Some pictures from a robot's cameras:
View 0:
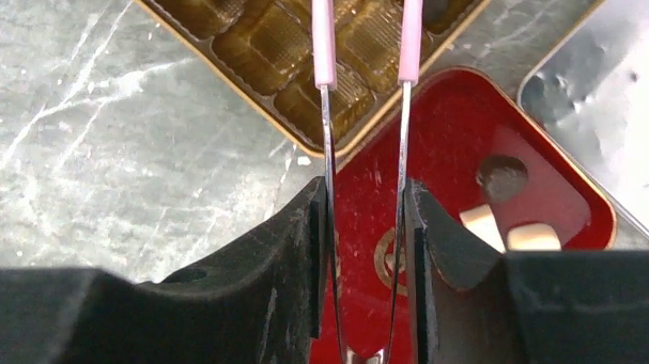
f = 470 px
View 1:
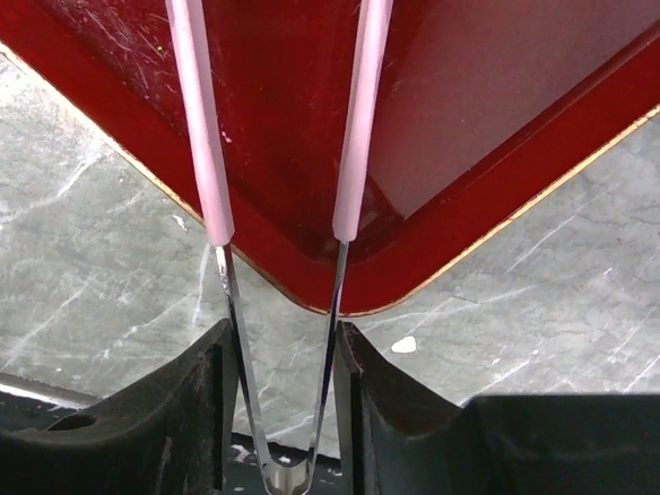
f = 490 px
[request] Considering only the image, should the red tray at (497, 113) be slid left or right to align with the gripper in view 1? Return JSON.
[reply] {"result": "left"}
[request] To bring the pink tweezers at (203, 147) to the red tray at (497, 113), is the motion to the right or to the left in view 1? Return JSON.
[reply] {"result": "right"}
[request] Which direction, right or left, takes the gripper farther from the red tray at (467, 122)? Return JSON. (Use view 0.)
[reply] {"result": "left"}
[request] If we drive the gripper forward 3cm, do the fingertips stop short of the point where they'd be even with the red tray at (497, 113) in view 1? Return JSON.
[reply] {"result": true}
